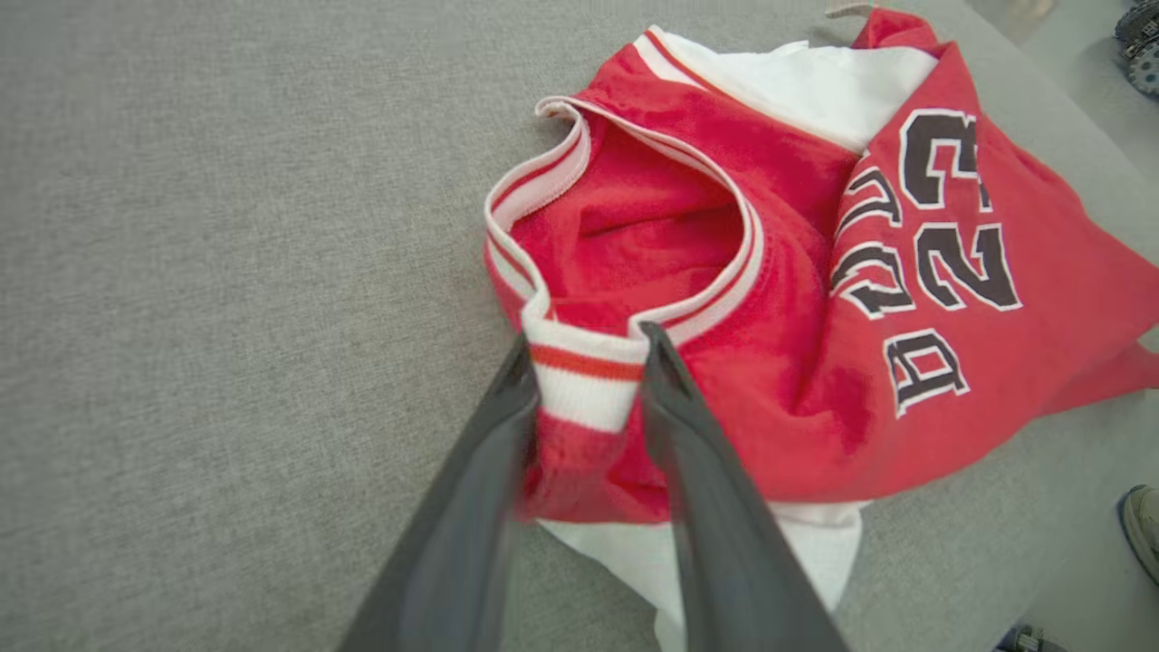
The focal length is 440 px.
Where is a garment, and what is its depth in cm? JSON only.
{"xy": [830, 277], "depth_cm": 14.9}
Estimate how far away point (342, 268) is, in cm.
14.9
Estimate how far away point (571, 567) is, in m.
0.130
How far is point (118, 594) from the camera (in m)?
0.102
